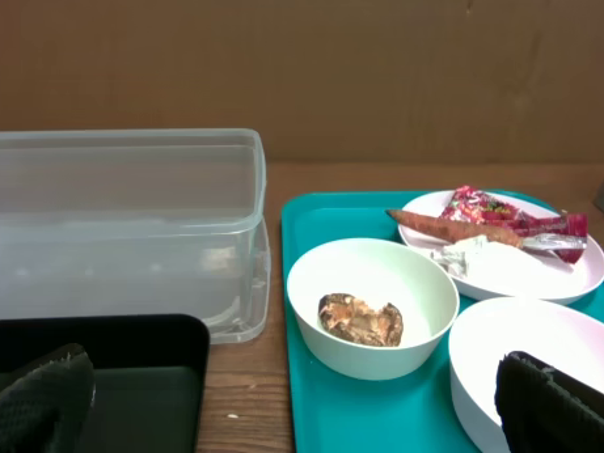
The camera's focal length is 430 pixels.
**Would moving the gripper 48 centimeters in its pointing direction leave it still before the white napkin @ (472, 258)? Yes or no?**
No.

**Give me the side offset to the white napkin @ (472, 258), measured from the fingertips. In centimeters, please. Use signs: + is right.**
16.1

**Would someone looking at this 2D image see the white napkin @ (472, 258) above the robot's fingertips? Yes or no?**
Yes.

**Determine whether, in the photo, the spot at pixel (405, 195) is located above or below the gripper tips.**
Above.

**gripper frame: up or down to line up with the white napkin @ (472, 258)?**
down

